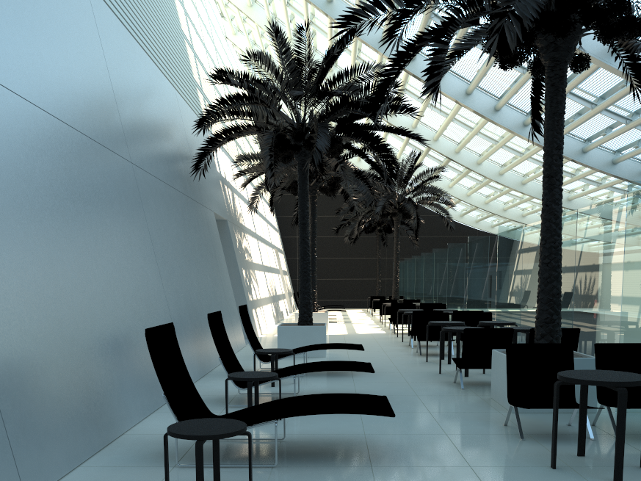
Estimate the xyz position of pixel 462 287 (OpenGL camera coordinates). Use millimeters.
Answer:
(4110, -1355, -18613)

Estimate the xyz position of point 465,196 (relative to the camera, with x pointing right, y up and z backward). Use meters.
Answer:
(6.98, 2.06, -31.77)

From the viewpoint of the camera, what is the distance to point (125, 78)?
10437 mm

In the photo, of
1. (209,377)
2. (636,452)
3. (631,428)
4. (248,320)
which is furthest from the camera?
(248,320)

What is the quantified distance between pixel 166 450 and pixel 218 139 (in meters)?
9.81

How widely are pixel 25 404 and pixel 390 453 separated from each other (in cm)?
302

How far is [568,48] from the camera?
26.1 feet

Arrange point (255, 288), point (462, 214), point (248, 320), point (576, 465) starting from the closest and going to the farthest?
point (576, 465) → point (248, 320) → point (255, 288) → point (462, 214)

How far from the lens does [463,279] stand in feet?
61.1

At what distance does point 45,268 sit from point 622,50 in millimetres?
7997

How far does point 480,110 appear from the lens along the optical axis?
1974cm

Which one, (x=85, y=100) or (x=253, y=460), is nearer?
(x=253, y=460)

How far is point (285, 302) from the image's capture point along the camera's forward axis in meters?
30.6

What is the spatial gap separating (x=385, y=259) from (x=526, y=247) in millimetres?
25481

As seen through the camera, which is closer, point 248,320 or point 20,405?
point 20,405

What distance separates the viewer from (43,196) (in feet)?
19.8

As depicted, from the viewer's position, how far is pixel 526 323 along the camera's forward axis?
40.9 ft

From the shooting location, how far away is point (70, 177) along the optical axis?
688 cm

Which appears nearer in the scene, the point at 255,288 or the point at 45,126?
the point at 45,126

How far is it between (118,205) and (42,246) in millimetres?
2607

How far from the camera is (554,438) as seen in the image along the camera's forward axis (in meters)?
4.98

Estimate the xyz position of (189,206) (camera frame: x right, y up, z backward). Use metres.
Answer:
(-2.55, 0.63, -12.87)

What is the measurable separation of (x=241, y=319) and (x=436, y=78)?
5.04 m
